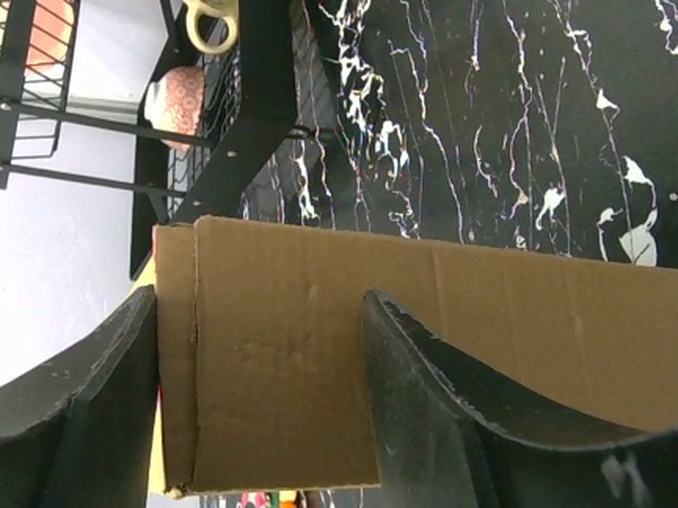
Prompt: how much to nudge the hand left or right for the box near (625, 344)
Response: Just about 0.102 m right.

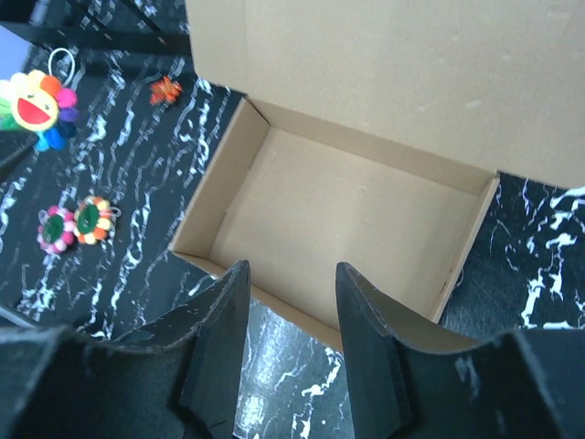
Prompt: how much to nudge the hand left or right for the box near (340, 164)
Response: Just about 0.051 m right.

